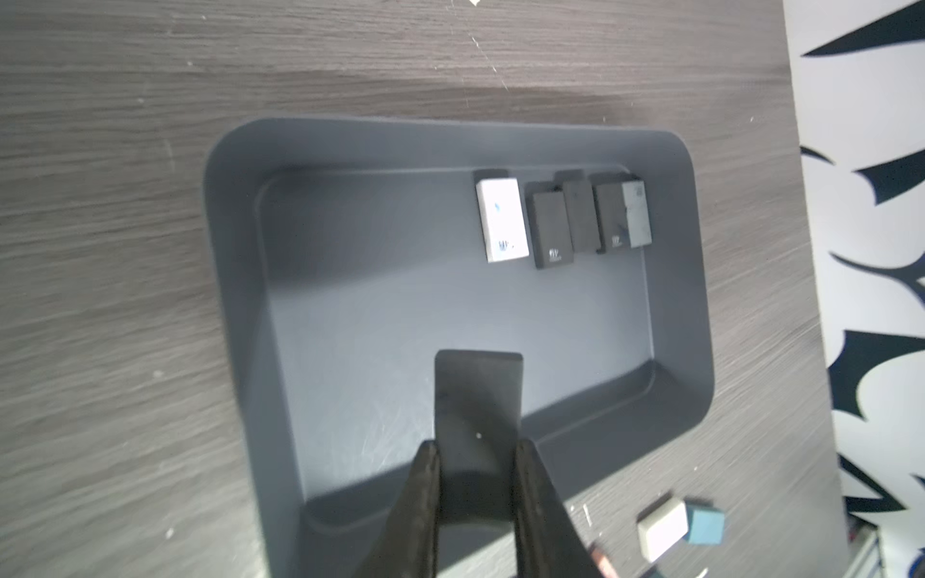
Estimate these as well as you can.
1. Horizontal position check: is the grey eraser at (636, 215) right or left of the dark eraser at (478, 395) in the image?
right
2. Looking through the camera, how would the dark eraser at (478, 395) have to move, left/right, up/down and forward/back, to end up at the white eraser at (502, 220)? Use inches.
0.7 inches to the right / 2.4 inches up / 4.2 inches forward
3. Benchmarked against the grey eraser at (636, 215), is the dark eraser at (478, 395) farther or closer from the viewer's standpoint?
closer
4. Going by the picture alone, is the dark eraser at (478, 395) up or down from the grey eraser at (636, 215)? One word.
down
